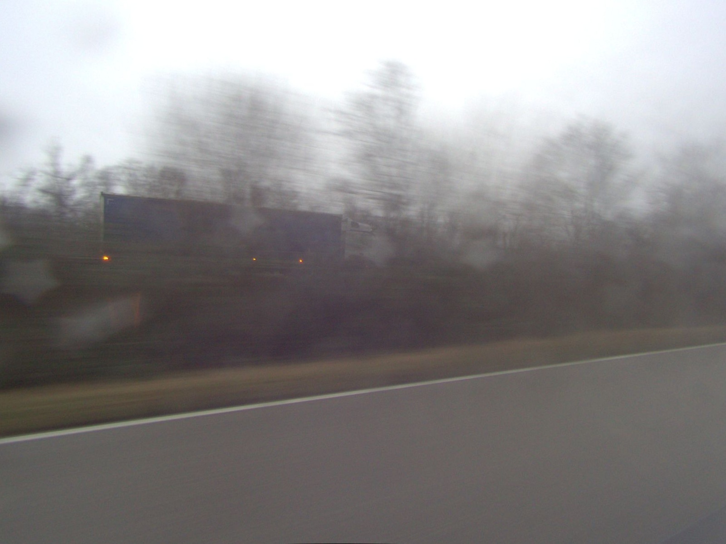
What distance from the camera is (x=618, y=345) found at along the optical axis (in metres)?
9.89

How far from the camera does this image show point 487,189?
1411 cm

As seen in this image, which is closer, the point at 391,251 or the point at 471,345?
the point at 471,345

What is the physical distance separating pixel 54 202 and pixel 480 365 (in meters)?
21.4

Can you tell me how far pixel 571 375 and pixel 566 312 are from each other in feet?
25.6

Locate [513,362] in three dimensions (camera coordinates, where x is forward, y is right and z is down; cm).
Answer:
(783, 259, 151)

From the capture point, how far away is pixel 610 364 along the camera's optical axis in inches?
312

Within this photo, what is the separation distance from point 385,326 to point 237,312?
11.4 feet

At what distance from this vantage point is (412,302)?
11.6 m

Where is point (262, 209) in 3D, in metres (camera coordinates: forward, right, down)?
(10.58, -2.42, -1.44)

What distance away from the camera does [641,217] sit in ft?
66.9

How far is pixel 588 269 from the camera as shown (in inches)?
664

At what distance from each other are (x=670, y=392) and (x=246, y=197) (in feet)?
28.5

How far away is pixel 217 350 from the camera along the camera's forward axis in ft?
28.1

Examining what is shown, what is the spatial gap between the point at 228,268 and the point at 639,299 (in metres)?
17.1

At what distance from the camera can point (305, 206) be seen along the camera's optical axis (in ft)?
35.7

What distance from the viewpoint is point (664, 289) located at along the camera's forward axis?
821 inches

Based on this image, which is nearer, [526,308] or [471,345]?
[471,345]

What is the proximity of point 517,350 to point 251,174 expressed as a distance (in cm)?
755

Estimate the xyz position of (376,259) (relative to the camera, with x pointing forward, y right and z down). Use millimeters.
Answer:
(12306, 352, -314)

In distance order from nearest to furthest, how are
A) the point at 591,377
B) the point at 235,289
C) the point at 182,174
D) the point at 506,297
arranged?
the point at 591,377 → the point at 235,289 → the point at 182,174 → the point at 506,297

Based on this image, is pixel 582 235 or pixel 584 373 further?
pixel 582 235

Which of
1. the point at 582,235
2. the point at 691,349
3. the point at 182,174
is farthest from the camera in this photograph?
the point at 582,235
